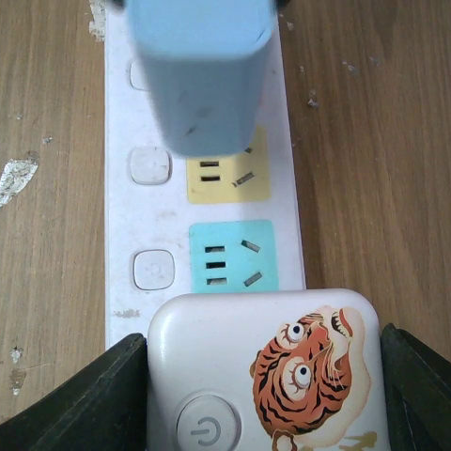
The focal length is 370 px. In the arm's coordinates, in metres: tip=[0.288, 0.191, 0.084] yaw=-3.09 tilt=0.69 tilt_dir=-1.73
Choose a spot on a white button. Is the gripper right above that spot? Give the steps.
White button: pixel (206, 427)
Spot straight below the gripper: (267, 353)
Gap right in the picture ~ -0.016 m
Gap up in the picture ~ -0.013 m
Picture right, in the arm's axes = (cos(yaw), sin(yaw)) = (cos(-3.09), sin(-3.09)) = (-0.999, -0.052)
Picture up, in the arm's axes = (-sin(yaw), cos(yaw)) = (0.052, -0.999)
Move = gap right * picture right + gap up * picture up = -0.016 * (-0.999, -0.052) + (-0.013) * (0.052, -0.999) = (0.015, 0.014) m
Goal = tip + move = (0.288, 0.191) + (0.015, 0.014) = (0.303, 0.205) m
Distance to move = sqrt(0.015**2 + 0.014**2) = 0.021 m
Lined up (within 0.02 m)? 0.021 >= 0.02, so no
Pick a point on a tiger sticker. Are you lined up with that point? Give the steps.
Tiger sticker: pixel (311, 376)
Spot straight below the gripper: (267, 353)
Gap right in the picture ~ 0.008 m
Gap up in the picture ~ -0.003 m
Picture right, in the arm's axes = (cos(yaw), sin(yaw)) = (cos(-3.09), sin(-3.09)) = (-0.999, -0.052)
Picture up, in the arm's axes = (-sin(yaw), cos(yaw)) = (0.052, -0.999)
Move = gap right * picture right + gap up * picture up = 0.008 * (-0.999, -0.052) + (-0.003) * (0.052, -0.999) = (-0.008, 0.003) m
Goal = tip + move = (0.288, 0.191) + (-0.008, 0.003) = (0.280, 0.194) m
Distance to move = sqrt((-0.008)**2 + 0.003**2) = 0.009 m
Lined up (within 0.02 m)? 0.009 < 0.02, so yes
